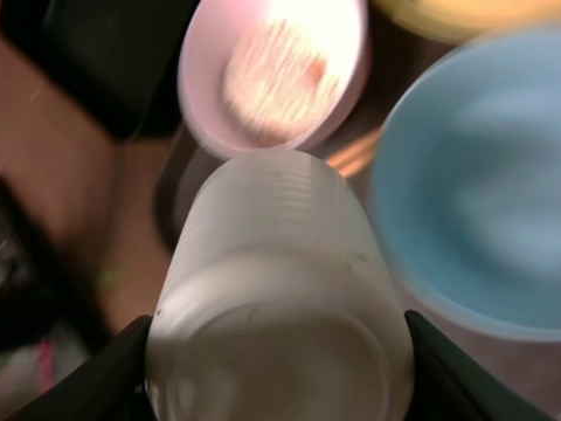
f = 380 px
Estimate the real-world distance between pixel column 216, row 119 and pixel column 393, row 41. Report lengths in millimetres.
Roughly 118 mm in a straight line.

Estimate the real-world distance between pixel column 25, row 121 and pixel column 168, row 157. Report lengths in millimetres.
Roughly 267 mm in a straight line.

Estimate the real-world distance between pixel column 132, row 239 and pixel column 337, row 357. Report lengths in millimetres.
Roughly 307 mm in a straight line.

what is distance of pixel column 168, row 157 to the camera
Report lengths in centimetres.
Pixel column 168, row 157 sits about 29 cm away.

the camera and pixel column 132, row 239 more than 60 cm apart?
Nope.

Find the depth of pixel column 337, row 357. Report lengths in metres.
Approximately 0.07 m.

